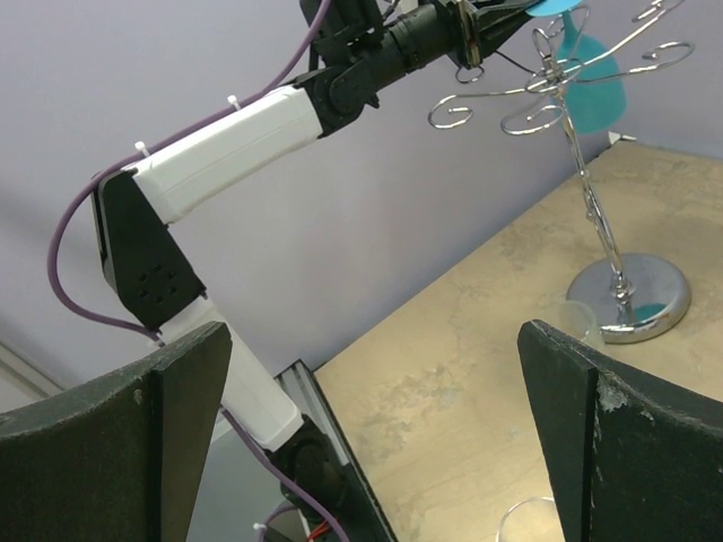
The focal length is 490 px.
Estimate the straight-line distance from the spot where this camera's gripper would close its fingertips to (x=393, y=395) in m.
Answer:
0.591

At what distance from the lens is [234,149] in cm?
45.0

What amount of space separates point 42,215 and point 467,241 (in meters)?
0.673

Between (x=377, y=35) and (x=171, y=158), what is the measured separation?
237mm

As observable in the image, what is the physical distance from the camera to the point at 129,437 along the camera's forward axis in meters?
0.090

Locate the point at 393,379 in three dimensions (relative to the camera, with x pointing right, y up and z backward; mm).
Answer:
(49, -165, -739)

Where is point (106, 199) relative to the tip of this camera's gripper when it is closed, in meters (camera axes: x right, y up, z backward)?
(-0.204, 0.074, -0.243)

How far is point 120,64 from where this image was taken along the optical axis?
631 millimetres

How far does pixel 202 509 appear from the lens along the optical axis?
29.25 inches

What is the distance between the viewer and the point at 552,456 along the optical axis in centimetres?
12.1

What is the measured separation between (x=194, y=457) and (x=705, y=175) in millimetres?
845

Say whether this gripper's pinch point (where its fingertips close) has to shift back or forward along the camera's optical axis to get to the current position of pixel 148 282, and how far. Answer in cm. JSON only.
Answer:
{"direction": "forward", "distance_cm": 26.9}

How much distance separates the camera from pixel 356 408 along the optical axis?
73.5cm

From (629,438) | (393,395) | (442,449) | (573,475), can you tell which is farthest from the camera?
(393,395)

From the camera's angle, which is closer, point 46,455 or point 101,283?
point 46,455

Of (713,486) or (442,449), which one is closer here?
(713,486)

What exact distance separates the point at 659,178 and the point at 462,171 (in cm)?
31.5

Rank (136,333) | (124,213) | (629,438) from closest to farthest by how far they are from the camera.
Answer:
(629,438)
(124,213)
(136,333)

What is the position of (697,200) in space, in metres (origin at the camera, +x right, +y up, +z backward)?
(0.490, 0.103, -0.694)

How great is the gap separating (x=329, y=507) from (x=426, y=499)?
0.387 ft

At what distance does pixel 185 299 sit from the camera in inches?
17.26

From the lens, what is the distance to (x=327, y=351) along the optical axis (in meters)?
0.900

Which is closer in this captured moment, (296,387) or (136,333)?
(136,333)

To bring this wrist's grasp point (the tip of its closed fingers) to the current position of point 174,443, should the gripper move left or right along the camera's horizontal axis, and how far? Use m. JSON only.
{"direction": "left", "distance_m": 0.045}

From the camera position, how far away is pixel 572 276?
707 millimetres

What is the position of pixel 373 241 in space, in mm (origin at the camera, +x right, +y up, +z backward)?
(21, 51, -850)

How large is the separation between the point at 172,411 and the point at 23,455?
45 millimetres
